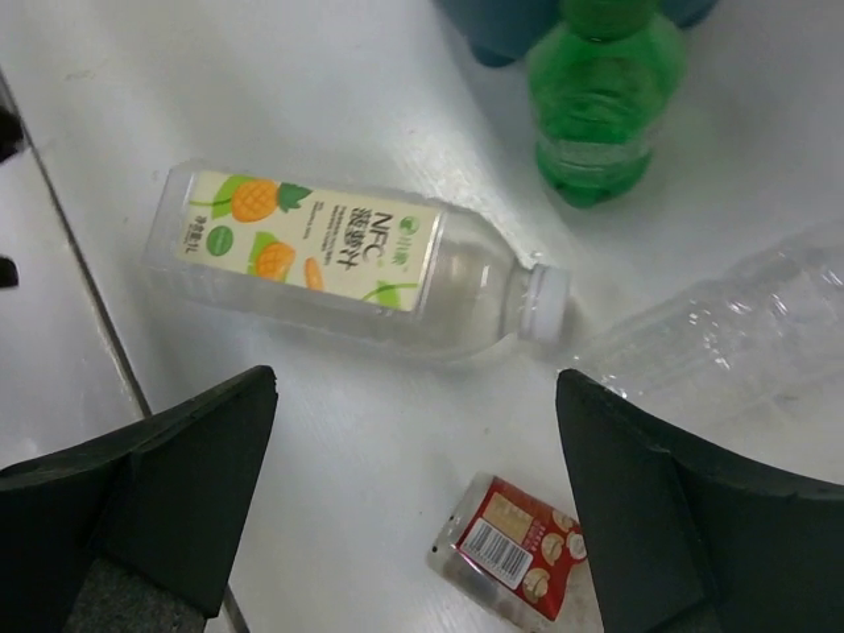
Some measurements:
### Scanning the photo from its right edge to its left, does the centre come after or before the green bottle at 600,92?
after

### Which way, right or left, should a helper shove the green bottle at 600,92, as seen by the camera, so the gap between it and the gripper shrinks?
left

